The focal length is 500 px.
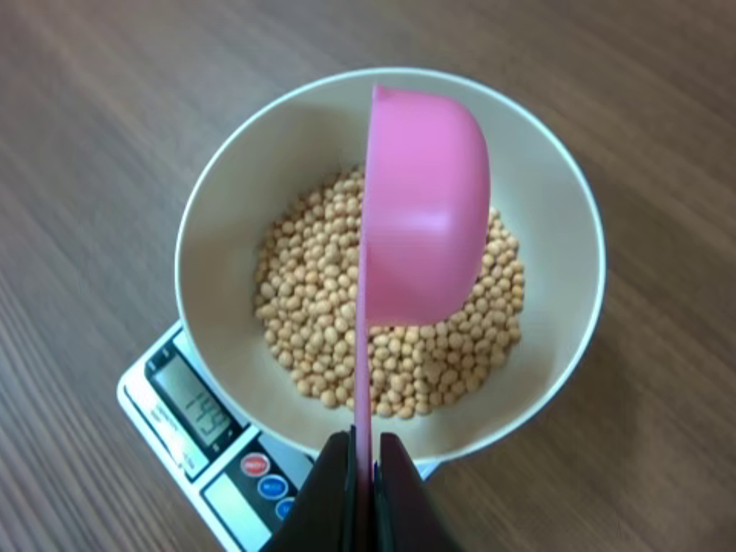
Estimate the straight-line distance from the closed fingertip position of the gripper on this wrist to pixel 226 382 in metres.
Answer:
0.105

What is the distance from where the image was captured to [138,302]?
0.306 meters

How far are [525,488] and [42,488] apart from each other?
26.2cm

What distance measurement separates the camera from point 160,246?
0.318 metres

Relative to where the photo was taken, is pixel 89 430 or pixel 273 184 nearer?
pixel 273 184

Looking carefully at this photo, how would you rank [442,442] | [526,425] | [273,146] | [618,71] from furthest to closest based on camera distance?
1. [618,71]
2. [526,425]
3. [273,146]
4. [442,442]

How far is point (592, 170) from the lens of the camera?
0.312 metres

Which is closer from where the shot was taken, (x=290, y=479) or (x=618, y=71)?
(x=290, y=479)

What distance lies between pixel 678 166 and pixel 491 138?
162 mm

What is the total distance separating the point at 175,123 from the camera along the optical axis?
0.351 meters

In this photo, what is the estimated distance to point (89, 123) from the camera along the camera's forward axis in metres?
0.357

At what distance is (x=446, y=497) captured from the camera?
25.5 centimetres

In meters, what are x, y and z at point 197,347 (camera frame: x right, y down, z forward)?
(-0.064, 0.027, 0.186)

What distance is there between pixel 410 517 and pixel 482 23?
1.230 ft

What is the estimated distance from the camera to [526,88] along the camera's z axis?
0.337 meters

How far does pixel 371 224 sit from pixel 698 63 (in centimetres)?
34.6

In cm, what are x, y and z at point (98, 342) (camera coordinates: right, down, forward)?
(-16.3, 4.0, 29.9)

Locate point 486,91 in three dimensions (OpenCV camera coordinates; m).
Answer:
(0.051, -0.079, 0.212)

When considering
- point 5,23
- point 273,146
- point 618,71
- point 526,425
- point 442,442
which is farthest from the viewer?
point 5,23

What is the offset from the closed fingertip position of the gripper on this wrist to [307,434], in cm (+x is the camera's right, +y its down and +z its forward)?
(-2.2, 2.4, 9.0)

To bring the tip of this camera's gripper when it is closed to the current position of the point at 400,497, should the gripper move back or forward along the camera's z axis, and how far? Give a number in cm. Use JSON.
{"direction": "back", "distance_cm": 2.8}

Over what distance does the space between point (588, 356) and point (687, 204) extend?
11.6 centimetres

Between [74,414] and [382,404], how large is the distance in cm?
18.8

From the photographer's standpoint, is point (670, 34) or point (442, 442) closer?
point (442, 442)

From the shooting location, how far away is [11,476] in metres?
0.277

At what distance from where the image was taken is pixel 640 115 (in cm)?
32.3

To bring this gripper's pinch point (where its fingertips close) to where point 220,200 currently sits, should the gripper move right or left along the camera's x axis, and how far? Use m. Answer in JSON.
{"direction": "left", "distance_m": 0.065}
